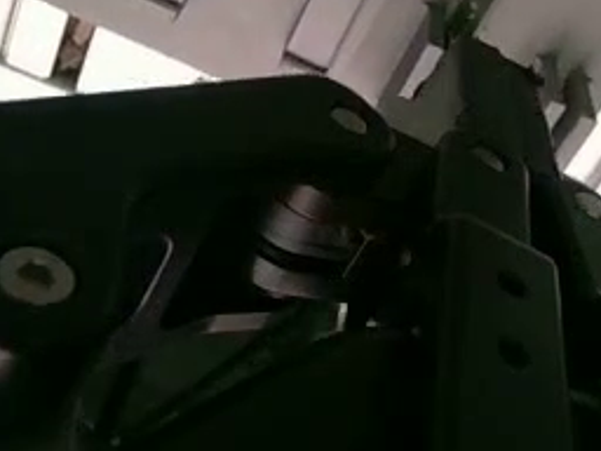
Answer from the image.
Please report the distance between the lens and the point at x=522, y=344. Answer in a sentence.

The camera is 0.087 m from the point at x=522, y=344.

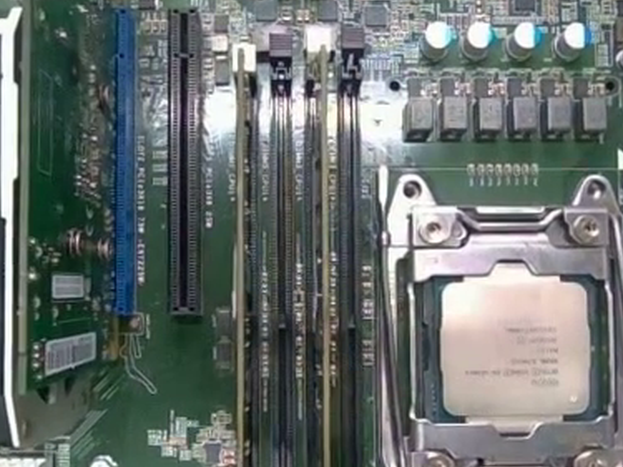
Please report the distance between the lens and the point at x=128, y=442. Answer in a sentence.

The camera is 0.191 m from the point at x=128, y=442.

